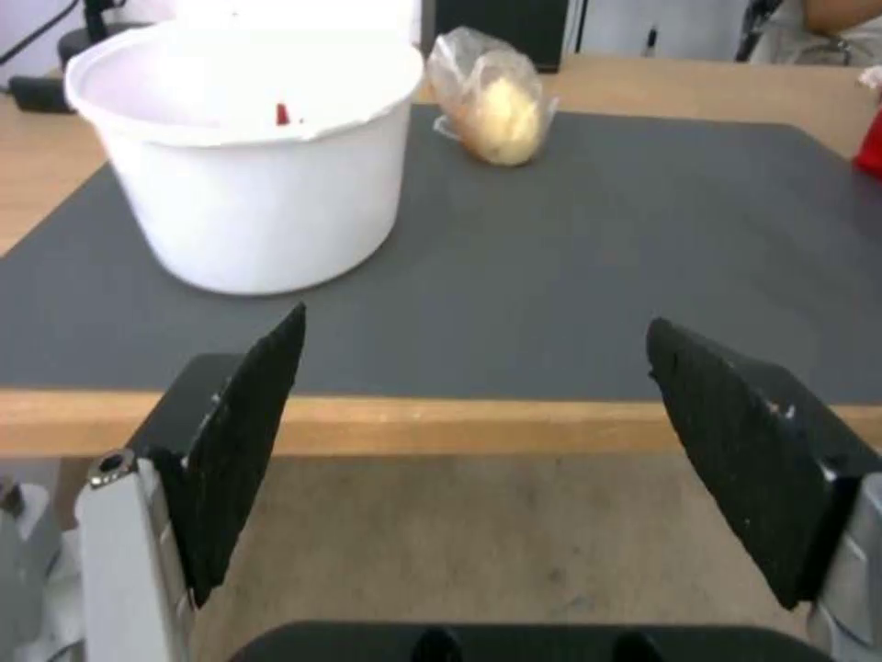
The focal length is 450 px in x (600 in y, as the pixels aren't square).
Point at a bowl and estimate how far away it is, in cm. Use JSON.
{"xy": [241, 157], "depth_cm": 23.6}
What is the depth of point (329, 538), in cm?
104.6
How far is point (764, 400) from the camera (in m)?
0.08
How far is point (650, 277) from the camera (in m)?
0.34
